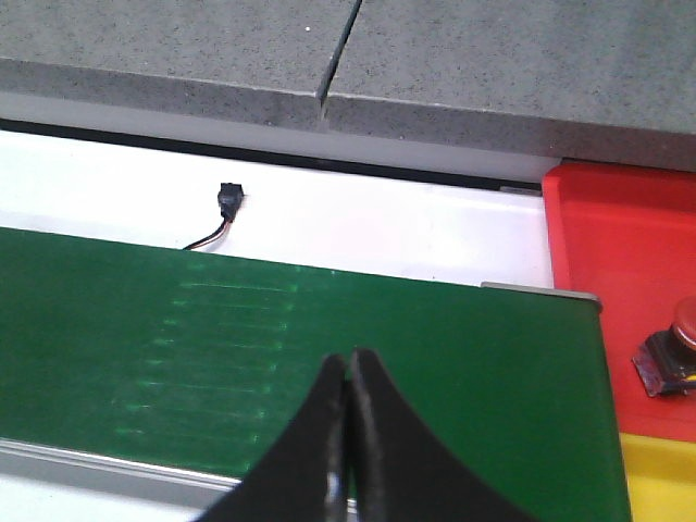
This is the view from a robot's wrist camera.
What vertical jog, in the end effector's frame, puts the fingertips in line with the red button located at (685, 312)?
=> 0.087 metres down.
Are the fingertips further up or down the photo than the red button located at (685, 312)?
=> Down.
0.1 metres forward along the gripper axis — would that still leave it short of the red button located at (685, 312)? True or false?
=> True.
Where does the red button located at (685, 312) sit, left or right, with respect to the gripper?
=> right
